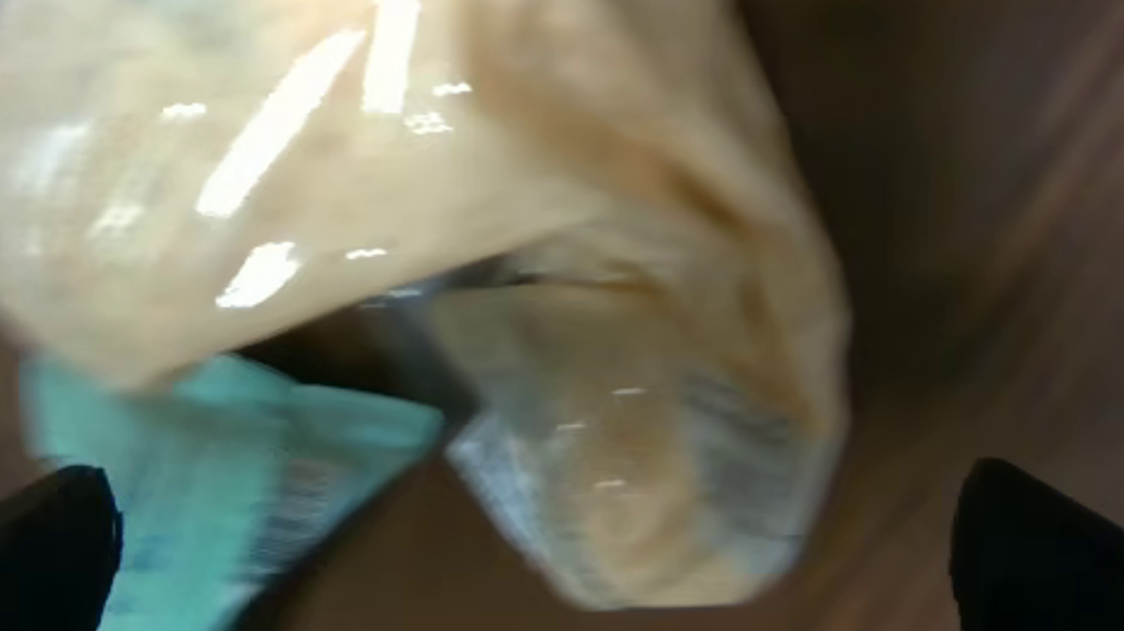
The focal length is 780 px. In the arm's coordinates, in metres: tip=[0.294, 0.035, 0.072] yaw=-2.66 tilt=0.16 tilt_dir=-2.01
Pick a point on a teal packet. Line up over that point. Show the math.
Teal packet: pixel (243, 457)
Going straight down, the gripper lands at: (435, 272)
Gap right in the image: about -0.038 m
Gap up in the image: about -0.024 m
Image right, in the arm's axes = (cos(yaw), sin(yaw)) = (cos(-2.66), sin(-2.66)) = (-0.886, -0.463)
Image up, in the arm's axes = (-sin(yaw), cos(yaw)) = (0.463, -0.886)
Move = gap right * image right + gap up * image up = -0.038 * (-0.886, -0.463) + (-0.024) * (0.463, -0.886) = (0.023, 0.039) m
New position = tip + move = (0.294, 0.035) + (0.023, 0.039) = (0.317, 0.074) m
Length of the move = sqrt(0.023^2 + 0.039^2) = 0.045 m
Lined up to begin with (within 0.02 m)? 0.045 >= 0.02, so no
